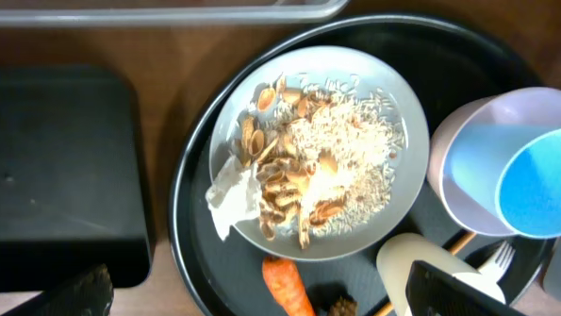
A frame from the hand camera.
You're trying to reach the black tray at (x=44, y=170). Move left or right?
left
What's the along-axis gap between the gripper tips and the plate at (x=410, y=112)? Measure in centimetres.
approximately 17.9 cm
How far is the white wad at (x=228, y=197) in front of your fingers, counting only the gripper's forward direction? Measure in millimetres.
approximately 131 mm
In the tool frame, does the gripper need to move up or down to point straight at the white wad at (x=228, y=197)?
down
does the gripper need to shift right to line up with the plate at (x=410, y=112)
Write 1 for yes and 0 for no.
1
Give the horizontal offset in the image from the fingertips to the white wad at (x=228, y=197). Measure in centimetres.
2.5 cm to the left
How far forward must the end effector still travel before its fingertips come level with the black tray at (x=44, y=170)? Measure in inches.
approximately 7.0 in
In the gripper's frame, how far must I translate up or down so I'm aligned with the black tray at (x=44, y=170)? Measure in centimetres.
4.9 cm down
